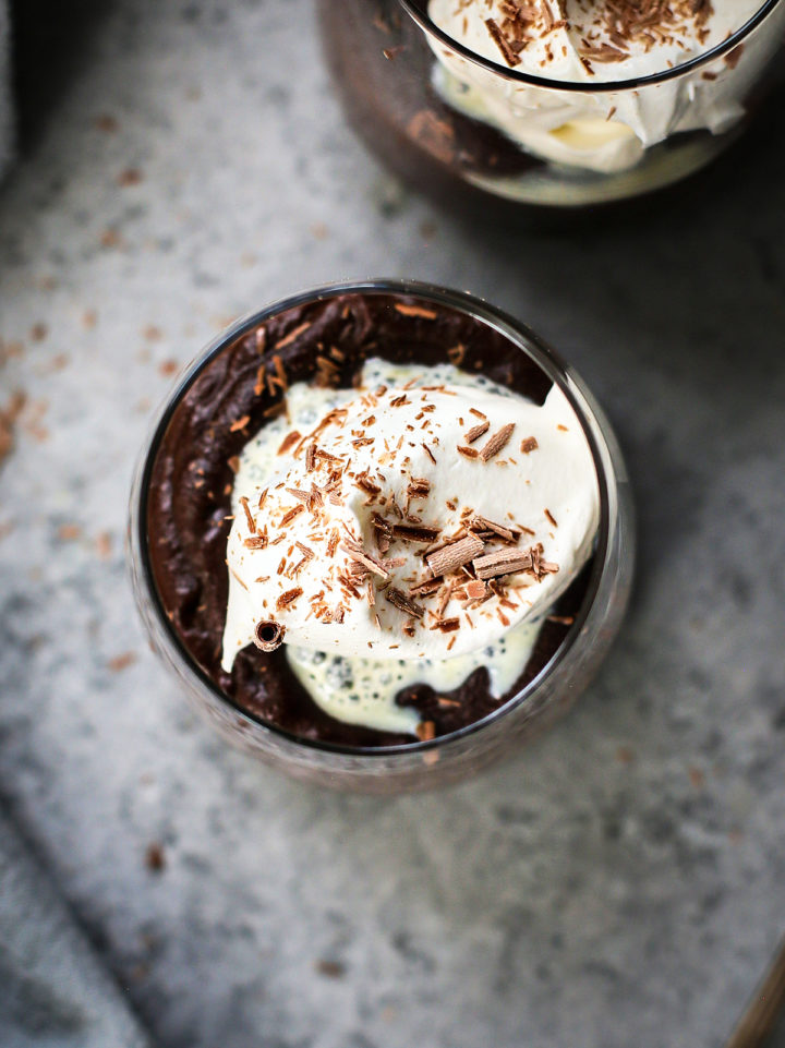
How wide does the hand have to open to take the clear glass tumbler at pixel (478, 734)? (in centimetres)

9 centimeters

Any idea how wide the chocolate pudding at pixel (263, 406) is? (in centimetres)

8 centimeters

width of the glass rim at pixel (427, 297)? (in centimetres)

8 centimeters

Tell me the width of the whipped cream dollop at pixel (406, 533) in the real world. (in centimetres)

7 centimeters

